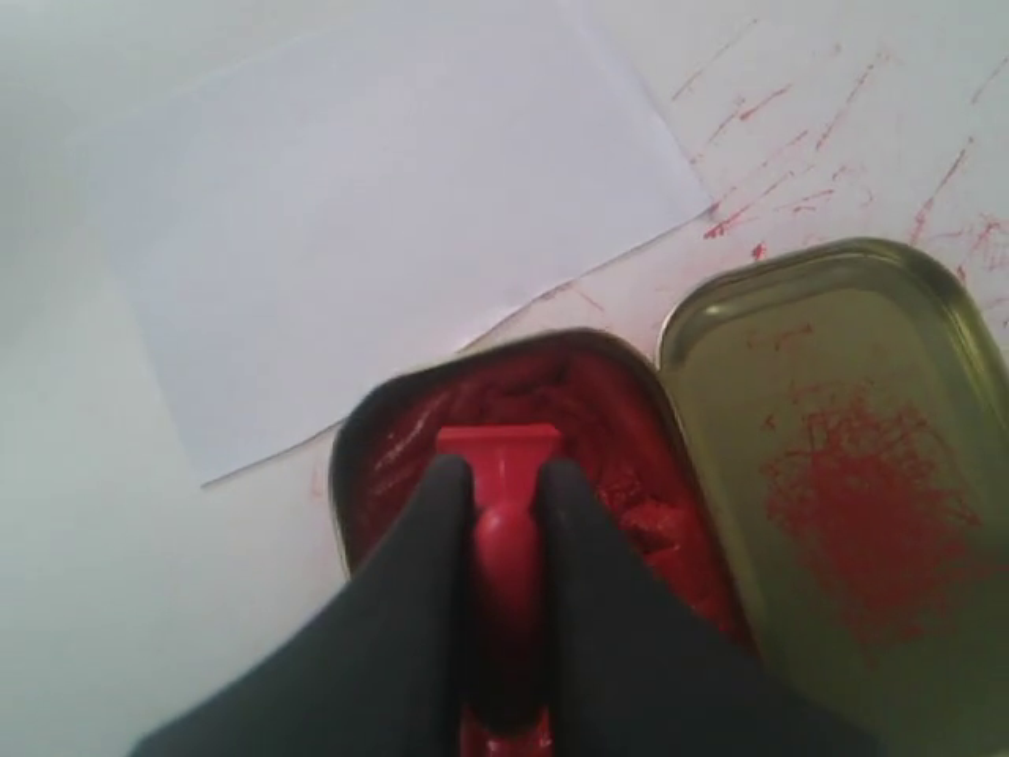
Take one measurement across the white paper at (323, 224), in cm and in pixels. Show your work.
True span ≈ 15.2 cm
Edges: (137, 318), (628, 72)
Span in the image = √((628 − 137)² + (318 − 72)²) = 549 px
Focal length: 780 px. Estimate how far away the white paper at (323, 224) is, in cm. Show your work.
Depth = focal length × true span ÷ span in the image = 780 × 15.2 ÷ 549 = 21.6 cm
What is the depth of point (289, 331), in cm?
20.5
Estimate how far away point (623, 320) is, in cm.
20.7
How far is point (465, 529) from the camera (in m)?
0.109
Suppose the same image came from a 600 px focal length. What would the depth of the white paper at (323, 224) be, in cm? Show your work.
Depth = focal length × true span ÷ span in the image = 600 × 15.2 ÷ 549 = 16.6 cm
